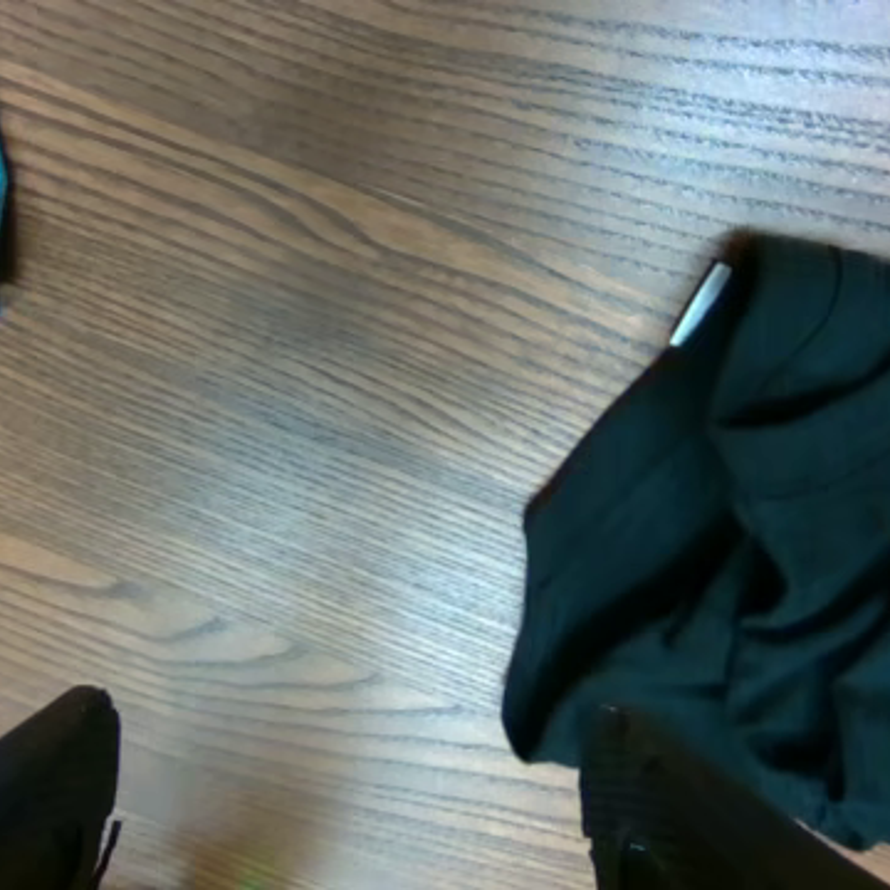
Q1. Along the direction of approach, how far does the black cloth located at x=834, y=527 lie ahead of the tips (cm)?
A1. 12.9

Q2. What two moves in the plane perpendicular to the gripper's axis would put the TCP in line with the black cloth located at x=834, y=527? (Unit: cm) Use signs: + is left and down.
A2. -14.0, 5.2

